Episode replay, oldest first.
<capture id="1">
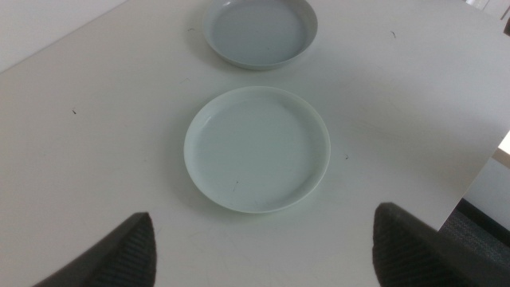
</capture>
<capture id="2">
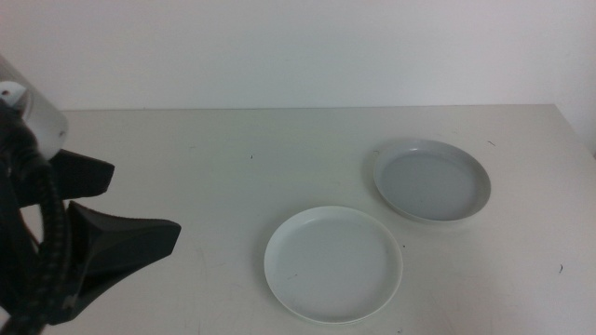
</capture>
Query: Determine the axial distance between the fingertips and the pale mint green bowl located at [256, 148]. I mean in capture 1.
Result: About 35.4 cm
